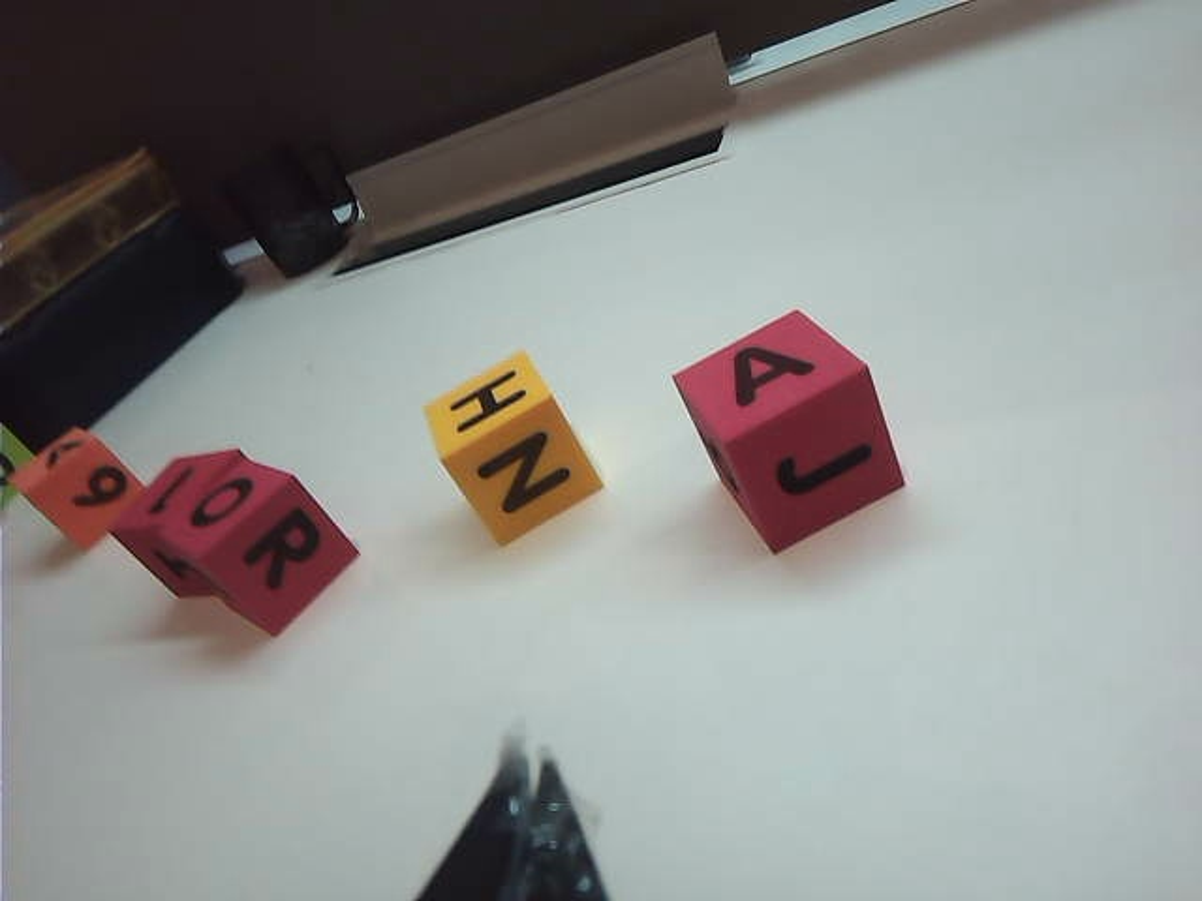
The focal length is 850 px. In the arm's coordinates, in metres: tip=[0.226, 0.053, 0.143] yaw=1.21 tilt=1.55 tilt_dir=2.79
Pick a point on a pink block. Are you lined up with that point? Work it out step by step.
Pink block: pixel (789, 428)
Spot straight below the gripper: below the image
Offset right in the image ≈ 0.034 m
Offset up in the image ≈ 0.164 m
Image right, in the arm's axes = (cos(yaw), sin(yaw)) = (cos(1.21), sin(1.21)) = (0.353, 0.936)
Image up, in the arm's axes = (-sin(yaw), cos(yaw)) = (-0.936, 0.353)
Move = offset right × image right + offset up × image up = 0.034 × (0.353, 0.936) + 0.164 × (-0.936, 0.353) = (-0.142, 0.090) m
Target = tip + move = (0.226, 0.053) + (-0.142, 0.090) = (0.084, 0.143) m
Distance to move = √((-0.142)² + 0.090²) = 0.168 m
Lined up (within 0.02 m)? 0.168 ≥ 0.02, so no
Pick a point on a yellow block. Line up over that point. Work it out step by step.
Yellow block: pixel (511, 449)
Spot straight below the gripper: below the image
Offset right in the image ≈ -0.070 m
Offset up in the image ≈ 0.218 m
Image right, in the arm's axes = (cos(yaw), sin(yaw)) = (cos(1.21), sin(1.21)) = (0.353, 0.936)
Image up, in the arm's axes = (-sin(yaw), cos(yaw)) = (-0.936, 0.353)
Move = offset right × image right + offset up × image up = -0.070 × (0.353, 0.936) + 0.218 × (-0.936, 0.353) = (-0.229, 0.011) m
Target = tip + move = (0.226, 0.053) + (-0.229, 0.011) = (-0.003, 0.064) m
Distance to move = √((-0.229)² + 0.011²) = 0.229 m
Lined up before moving (within 0.02 m)? 0.229 ≥ 0.02, so no
